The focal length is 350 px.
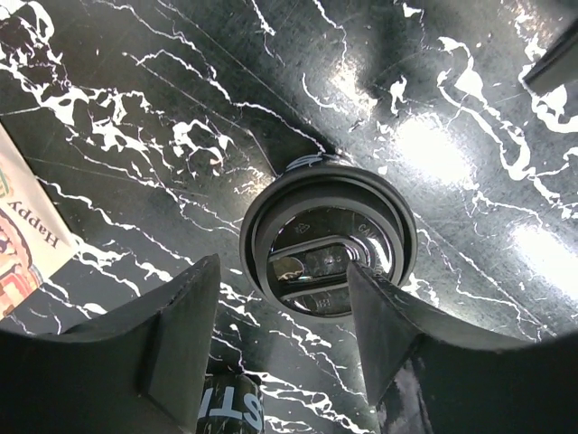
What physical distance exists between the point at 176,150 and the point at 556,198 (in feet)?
0.952

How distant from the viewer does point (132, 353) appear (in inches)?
2.46

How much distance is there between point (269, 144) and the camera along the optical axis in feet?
0.831

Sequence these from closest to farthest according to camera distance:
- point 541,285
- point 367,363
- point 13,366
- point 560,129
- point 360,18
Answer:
point 13,366 → point 367,363 → point 360,18 → point 560,129 → point 541,285

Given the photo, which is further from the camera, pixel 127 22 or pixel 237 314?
pixel 237 314

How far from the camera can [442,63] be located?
231 millimetres

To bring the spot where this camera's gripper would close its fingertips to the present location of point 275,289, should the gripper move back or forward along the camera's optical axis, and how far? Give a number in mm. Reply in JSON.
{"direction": "forward", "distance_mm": 24}

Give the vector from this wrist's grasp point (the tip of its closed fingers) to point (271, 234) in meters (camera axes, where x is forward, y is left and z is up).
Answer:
(0.013, 0.007, 0.013)

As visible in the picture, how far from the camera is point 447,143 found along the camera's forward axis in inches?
9.92

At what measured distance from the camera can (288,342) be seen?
0.327 meters

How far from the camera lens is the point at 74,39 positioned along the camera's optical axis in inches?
8.91

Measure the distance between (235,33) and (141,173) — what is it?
120mm

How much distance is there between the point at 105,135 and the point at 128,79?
0.044 m

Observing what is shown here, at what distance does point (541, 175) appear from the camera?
261 millimetres

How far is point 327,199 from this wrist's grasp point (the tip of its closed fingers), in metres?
0.035

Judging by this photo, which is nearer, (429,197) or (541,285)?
(429,197)

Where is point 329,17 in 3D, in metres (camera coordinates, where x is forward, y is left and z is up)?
(0.221, -0.025, 0.128)

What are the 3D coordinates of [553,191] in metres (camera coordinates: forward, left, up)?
(0.266, -0.201, 0.022)

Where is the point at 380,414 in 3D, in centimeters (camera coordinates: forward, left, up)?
(9.6, -2.5, -5.3)

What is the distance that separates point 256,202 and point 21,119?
7.87 inches

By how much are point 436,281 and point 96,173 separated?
11.30 inches

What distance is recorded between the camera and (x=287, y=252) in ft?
0.547

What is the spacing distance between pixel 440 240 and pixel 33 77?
320 millimetres

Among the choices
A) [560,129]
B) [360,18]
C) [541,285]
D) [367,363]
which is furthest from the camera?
[541,285]

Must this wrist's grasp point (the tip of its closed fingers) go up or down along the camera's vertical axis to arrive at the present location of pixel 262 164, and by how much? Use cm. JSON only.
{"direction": "up", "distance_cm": 6.0}

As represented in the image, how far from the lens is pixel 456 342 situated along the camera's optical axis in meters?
0.063

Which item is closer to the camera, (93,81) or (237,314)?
(93,81)
